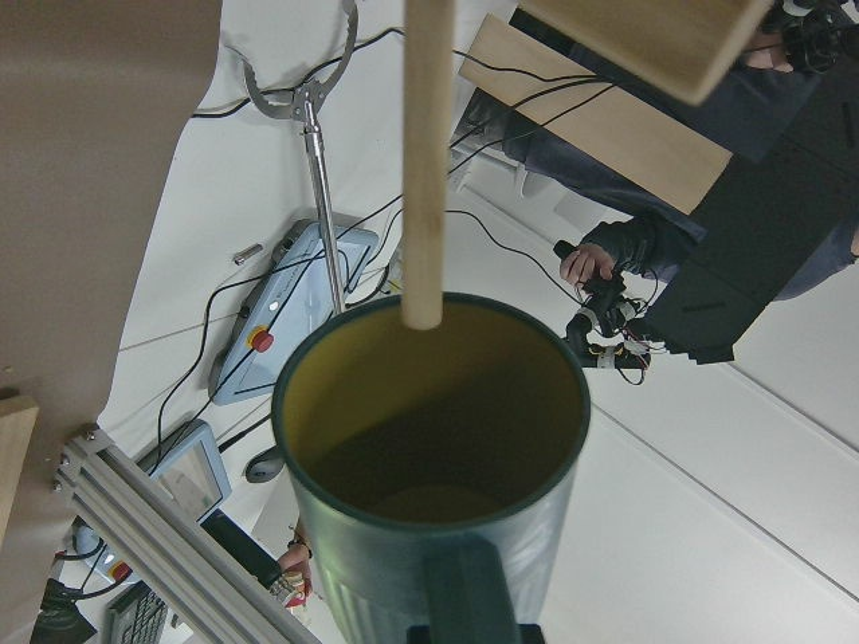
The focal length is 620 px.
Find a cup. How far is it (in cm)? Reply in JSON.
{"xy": [431, 443], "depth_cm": 20.7}
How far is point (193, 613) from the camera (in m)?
0.486
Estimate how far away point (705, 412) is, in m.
2.186
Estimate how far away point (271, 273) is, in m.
0.797
